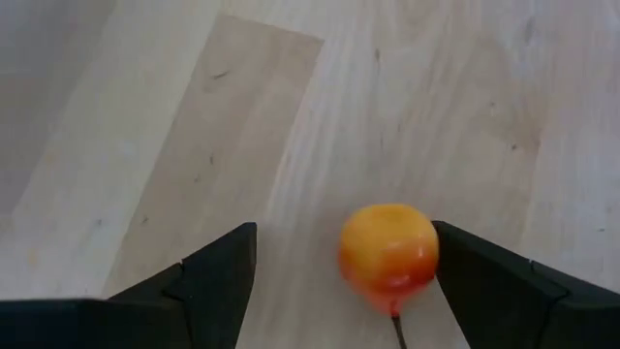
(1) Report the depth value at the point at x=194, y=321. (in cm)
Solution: About 6.3 cm.
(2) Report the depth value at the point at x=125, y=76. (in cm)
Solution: About 13.2 cm.
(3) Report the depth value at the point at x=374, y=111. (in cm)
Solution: About 12.3 cm.
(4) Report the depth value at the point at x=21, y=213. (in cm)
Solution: About 12.3 cm.
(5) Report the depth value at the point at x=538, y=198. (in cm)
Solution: About 11.4 cm.
